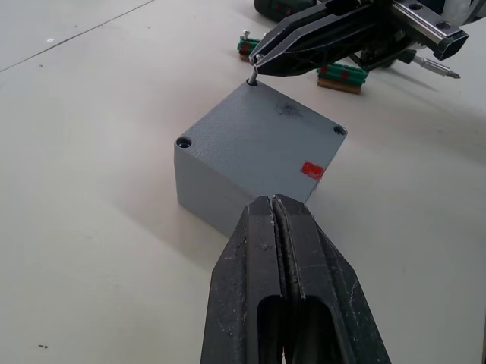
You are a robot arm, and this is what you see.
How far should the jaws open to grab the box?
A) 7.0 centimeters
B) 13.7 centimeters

A)

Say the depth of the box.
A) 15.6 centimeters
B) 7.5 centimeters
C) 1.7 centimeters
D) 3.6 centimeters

A)

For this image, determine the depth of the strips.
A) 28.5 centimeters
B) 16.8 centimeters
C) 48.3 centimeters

A)

